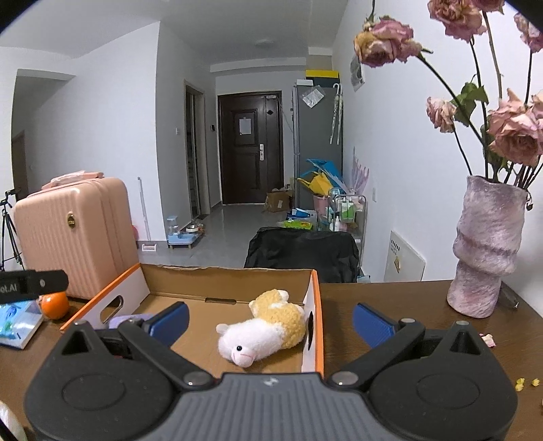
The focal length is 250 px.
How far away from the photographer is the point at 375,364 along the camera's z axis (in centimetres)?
6.1

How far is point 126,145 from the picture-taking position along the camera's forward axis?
7.634 ft

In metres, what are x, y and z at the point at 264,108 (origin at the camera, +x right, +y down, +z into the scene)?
(-0.147, -2.463, 4.116)

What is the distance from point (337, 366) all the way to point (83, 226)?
453mm

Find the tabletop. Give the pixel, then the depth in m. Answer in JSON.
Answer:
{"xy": [389, 305], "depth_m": 0.409}

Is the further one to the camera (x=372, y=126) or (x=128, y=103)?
(x=128, y=103)

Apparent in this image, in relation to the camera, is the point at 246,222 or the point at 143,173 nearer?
the point at 143,173

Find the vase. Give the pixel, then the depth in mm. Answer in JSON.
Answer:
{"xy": [484, 251], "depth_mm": 295}

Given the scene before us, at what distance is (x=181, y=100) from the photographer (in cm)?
279.0

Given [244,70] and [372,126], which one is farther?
[244,70]

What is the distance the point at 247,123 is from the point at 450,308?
180.23 inches

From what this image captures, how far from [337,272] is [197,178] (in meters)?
3.20

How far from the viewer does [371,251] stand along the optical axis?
1718 millimetres

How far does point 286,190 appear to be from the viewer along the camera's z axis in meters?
4.35

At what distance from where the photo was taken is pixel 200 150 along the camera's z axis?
367.6cm

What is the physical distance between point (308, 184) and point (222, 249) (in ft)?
3.86

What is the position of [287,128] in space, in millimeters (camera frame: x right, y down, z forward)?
(282, -2091, 4227)

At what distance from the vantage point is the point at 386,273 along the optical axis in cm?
134.9

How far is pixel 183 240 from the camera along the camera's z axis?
2.76m
